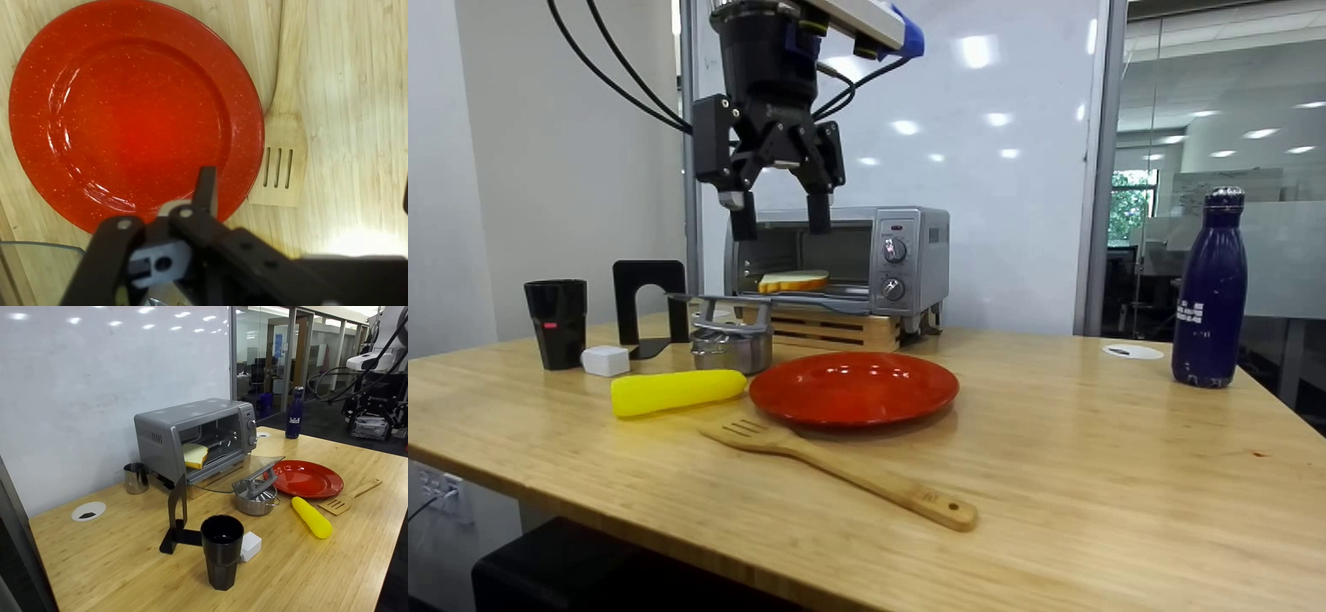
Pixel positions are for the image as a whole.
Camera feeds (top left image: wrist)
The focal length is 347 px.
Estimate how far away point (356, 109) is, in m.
0.352
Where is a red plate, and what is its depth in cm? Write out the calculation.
Location: (135, 111)
Edge pixels: (9, 124), (260, 101)
Apparent size = √((260 − 9)² + (124 − 101)²) = 252 px
True size ≈ 25.8 cm
Distance from the camera = focal length × true size ÷ apparent size = 347 × 25.8 ÷ 252 = 35.5 cm
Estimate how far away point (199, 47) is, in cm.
32.7
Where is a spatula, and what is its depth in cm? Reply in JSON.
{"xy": [285, 102], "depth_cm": 35.1}
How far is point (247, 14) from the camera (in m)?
0.332
